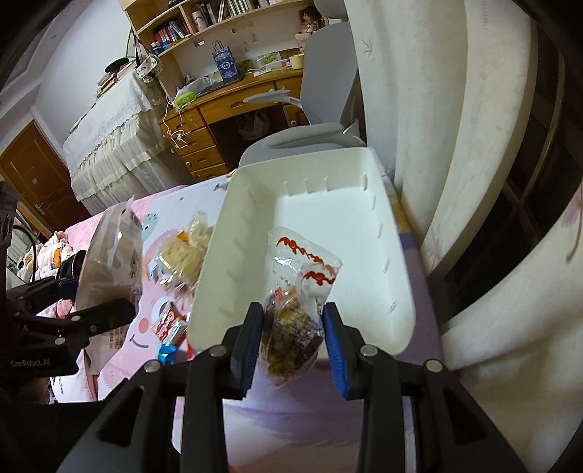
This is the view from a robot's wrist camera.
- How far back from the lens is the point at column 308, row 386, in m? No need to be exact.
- 0.25 m.
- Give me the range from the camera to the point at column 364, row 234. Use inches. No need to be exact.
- 14 in.
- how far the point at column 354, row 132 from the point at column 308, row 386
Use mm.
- 735 mm.
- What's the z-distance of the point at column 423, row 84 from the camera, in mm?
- 161 mm.
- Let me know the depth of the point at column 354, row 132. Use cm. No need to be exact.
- 66 cm.
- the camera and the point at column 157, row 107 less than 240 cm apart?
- Yep.
